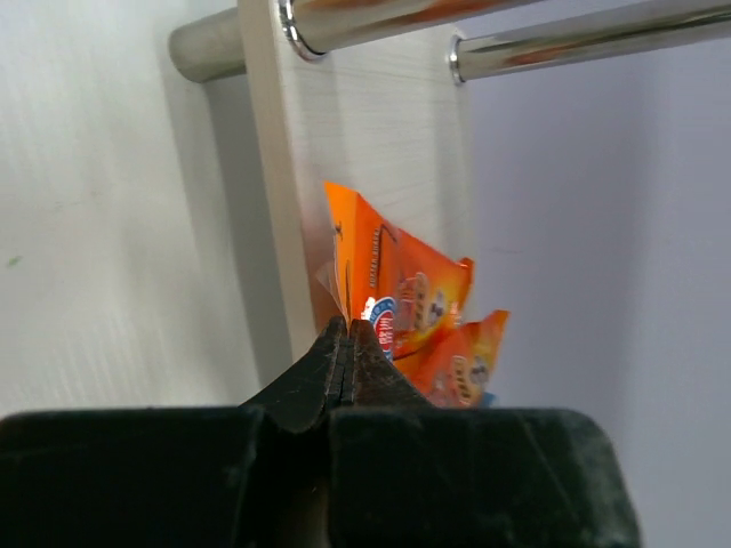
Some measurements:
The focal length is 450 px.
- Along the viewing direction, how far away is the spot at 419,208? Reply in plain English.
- 0.266 m from the camera.
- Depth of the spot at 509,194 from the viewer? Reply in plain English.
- It's 0.430 m away.
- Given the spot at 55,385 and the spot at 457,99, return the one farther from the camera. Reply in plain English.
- The spot at 457,99, it's more distant.
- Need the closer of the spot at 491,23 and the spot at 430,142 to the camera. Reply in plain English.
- Going with the spot at 430,142.
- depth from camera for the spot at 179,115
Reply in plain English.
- Roughly 0.194 m.
